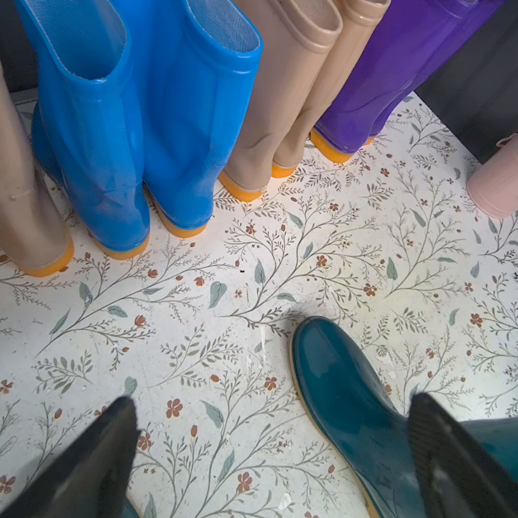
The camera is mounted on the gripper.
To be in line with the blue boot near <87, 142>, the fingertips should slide 12.0 centimetres left.
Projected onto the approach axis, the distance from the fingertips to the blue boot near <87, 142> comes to 15.8 centimetres.
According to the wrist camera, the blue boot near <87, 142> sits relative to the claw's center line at 2.9 centimetres up.
